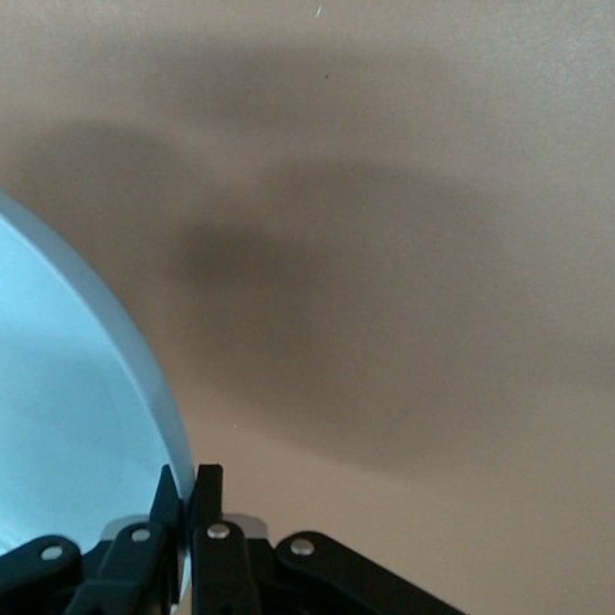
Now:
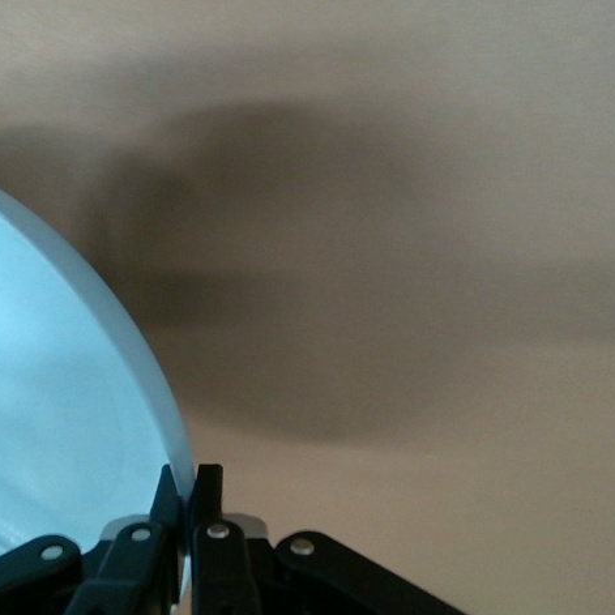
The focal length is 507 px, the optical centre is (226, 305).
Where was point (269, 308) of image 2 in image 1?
[124, 279]
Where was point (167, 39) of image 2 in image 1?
[69, 56]
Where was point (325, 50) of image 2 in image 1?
[177, 91]
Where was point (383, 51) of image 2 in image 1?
[216, 101]
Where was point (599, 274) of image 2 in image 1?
[353, 300]
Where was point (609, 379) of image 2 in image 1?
[358, 383]
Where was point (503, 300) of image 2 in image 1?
[288, 307]
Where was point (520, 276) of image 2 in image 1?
[300, 290]
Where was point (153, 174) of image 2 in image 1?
[49, 155]
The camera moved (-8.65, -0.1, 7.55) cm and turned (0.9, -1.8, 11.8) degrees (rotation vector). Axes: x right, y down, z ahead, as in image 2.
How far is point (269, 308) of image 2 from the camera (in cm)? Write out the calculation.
Match in image 1: (124, 279)
Lens distortion: small
Corrected for the turn = (124, 279) rotated by (-0.9, 1.8, -11.8) degrees = (138, 307)
Parallax in x = 138 − 269 = -131 px
Pixels from centre = 138 − 226 = -88 px
Depth = (focal length × move right − pixels from centre × move ahead) ÷ parallax = (507 × (-8.65) − (-88) × 7.55) ÷ (-131) = (-4385.55 − (-664.4)) ÷ (-131) = -3721.15 ÷ (-131) = 28.4 cm
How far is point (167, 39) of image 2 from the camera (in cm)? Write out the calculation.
Match in image 1: (69, 56)
Lens distortion: small
Corrected for the turn = (69, 56) rotated by (-0.9, 1.8, -11.8) degrees = (41, 103)
Parallax in x = 41 − 167 = -126 px
Pixels from centre = 41 − 226 = -185 px
Depth = (focal length × move right − pixels from centre × move ahead) ÷ parallax = (507 × (-8.65) − (-185) × 7.55) ÷ (-126) = (-4385.55 − (-1396.75)) ÷ (-126) = -2988.8 ÷ (-126) = 23.7 cm
